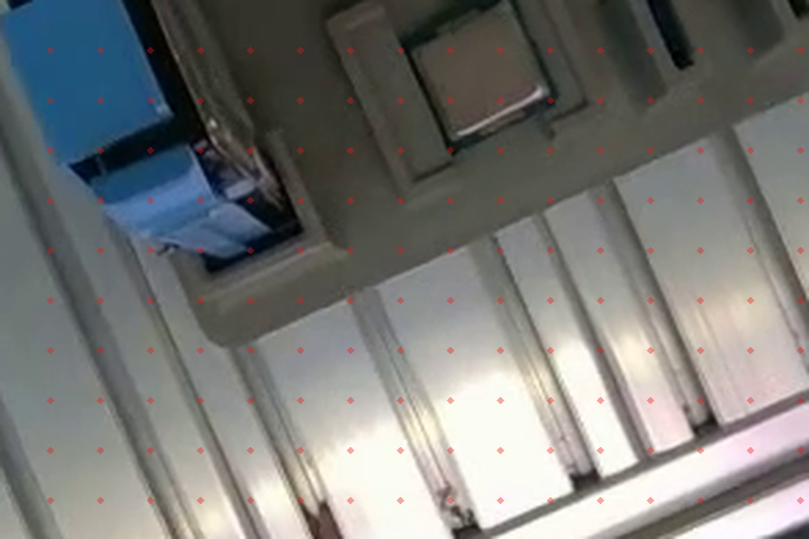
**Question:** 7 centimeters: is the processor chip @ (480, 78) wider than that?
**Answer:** No

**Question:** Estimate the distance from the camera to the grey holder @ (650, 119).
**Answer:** 32.2 centimeters

